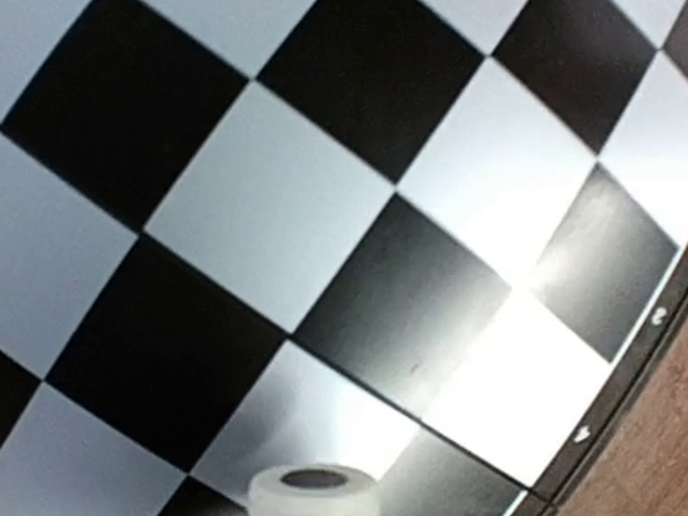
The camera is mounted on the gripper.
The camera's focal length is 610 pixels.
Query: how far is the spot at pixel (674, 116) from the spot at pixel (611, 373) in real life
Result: Just about 0.059 m.
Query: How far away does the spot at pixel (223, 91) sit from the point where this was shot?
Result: About 0.099 m from the camera.
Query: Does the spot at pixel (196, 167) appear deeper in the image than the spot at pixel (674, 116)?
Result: Nope.
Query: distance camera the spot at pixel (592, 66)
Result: I'd say 0.114 m.
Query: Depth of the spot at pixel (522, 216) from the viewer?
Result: 0.114 m or so.
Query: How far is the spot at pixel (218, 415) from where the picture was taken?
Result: Its depth is about 0.105 m.
